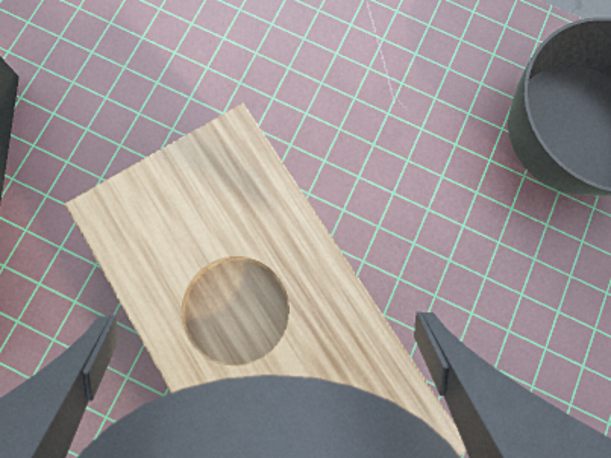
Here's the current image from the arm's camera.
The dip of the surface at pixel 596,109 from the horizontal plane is 0°.
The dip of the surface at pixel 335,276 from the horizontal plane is 0°.
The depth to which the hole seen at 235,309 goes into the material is 1.0 centimetres.
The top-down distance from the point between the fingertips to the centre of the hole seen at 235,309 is 1.0 centimetres.
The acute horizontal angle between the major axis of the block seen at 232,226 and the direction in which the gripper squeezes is 58°.
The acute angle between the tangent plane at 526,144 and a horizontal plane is 77°.
